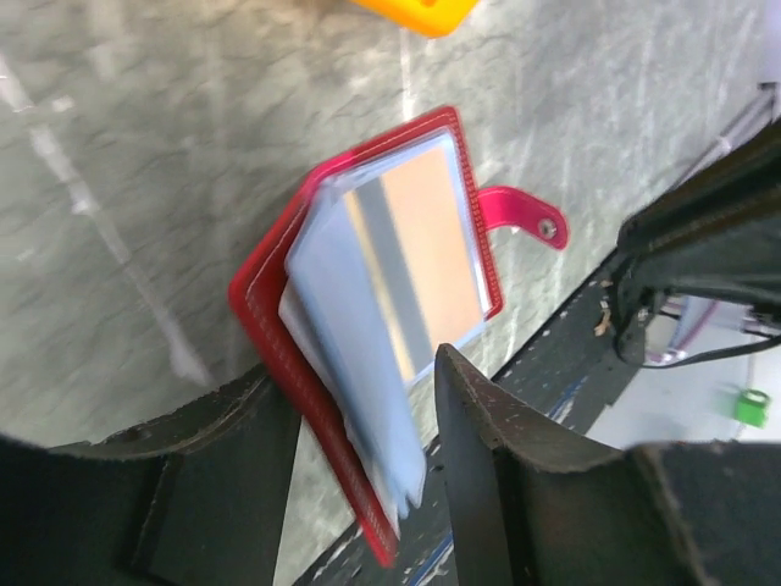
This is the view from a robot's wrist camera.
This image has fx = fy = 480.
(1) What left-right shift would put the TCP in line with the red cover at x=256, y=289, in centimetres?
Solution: Close to 2.2 cm left.
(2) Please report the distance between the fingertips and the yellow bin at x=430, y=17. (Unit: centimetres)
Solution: Distance is 10.6 cm.
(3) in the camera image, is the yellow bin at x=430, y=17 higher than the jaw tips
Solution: Yes.
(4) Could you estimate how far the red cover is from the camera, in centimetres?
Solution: 10.3 cm, roughly.
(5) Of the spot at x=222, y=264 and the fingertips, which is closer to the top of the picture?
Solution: The spot at x=222, y=264 is nearer the top of the picture than the fingertips.
